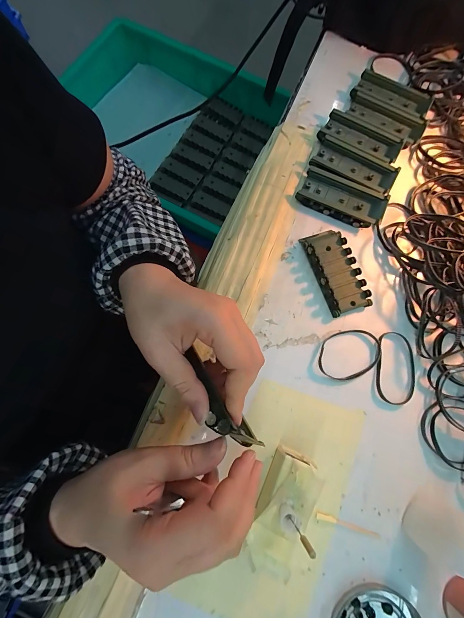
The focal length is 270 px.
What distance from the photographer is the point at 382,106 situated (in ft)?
1.172

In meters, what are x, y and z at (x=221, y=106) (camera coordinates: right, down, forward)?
(-0.024, -0.468, 0.624)

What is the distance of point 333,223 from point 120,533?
0.341 metres

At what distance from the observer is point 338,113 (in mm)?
348

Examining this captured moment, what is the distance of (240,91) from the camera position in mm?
593

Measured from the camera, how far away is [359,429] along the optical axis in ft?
0.865

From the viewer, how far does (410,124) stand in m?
0.348

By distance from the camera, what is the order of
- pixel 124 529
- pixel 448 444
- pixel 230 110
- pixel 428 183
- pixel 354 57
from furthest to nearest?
1. pixel 230 110
2. pixel 354 57
3. pixel 428 183
4. pixel 448 444
5. pixel 124 529

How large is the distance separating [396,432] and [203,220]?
16.52 inches

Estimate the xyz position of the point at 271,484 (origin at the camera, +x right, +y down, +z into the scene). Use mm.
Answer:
(32, 145, 222)

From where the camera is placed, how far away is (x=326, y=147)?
338 mm

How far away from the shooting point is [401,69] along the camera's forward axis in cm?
38.6

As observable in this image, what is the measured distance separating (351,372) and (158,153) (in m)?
0.649

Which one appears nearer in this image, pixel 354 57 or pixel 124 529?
pixel 124 529

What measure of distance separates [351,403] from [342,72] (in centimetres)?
43.8

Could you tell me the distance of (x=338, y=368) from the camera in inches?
10.81

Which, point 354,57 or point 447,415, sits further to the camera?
point 354,57

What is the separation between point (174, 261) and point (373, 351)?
0.221 meters

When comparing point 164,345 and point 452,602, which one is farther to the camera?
point 452,602

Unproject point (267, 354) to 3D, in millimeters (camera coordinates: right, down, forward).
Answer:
(37, 46, 279)

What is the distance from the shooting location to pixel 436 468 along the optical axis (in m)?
0.257

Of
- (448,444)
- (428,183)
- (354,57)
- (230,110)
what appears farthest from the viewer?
(230,110)

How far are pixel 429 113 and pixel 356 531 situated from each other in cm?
50.9
